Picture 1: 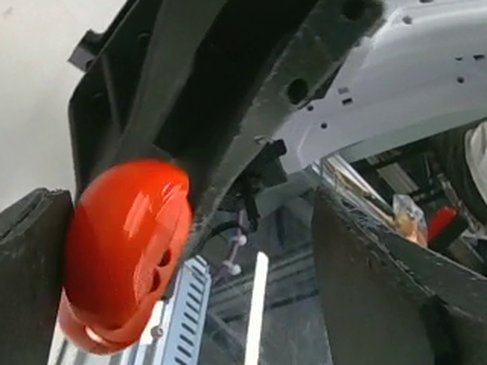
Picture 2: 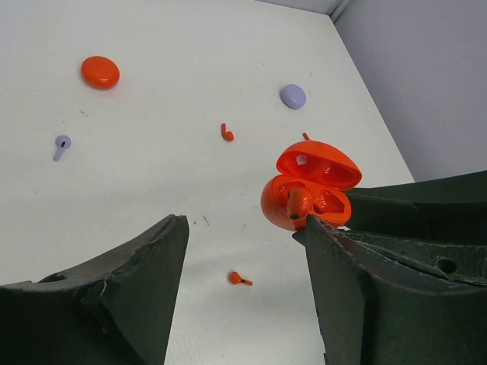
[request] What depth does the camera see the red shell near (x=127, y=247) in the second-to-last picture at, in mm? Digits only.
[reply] 137
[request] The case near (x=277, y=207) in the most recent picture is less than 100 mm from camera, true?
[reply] no
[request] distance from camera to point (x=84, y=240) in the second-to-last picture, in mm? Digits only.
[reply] 138
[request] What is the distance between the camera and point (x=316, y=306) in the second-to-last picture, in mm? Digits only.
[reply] 733
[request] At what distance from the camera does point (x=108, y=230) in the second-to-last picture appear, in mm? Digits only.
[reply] 136
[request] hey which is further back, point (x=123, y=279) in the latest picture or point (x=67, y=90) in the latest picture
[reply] point (x=67, y=90) in the latest picture
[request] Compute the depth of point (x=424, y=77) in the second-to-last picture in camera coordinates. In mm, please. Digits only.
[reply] 456
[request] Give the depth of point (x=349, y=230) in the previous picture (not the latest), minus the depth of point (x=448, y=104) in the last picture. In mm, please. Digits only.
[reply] -499
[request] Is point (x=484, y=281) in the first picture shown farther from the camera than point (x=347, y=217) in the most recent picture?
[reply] no
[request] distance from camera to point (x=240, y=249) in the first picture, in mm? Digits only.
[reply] 662
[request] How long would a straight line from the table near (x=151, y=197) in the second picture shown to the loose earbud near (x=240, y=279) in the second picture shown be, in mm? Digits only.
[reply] 155
